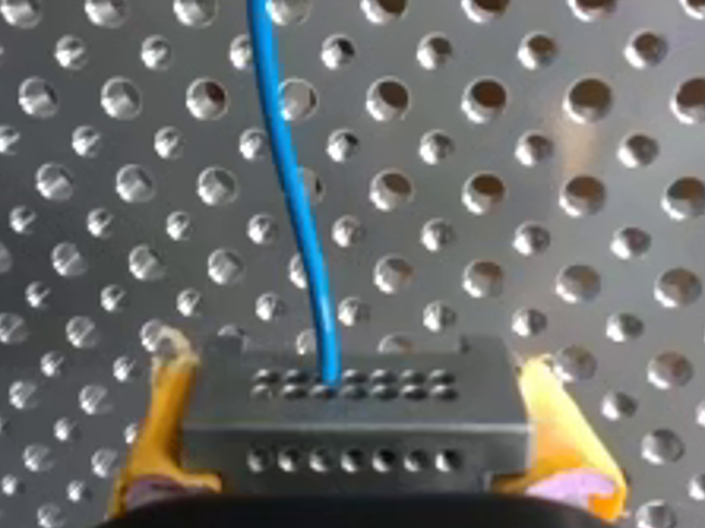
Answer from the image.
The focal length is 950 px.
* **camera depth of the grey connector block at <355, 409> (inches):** 4.7
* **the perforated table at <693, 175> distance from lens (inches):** 7.5
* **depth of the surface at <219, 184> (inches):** 8.6
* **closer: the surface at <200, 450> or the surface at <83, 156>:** surface at <200, 450>
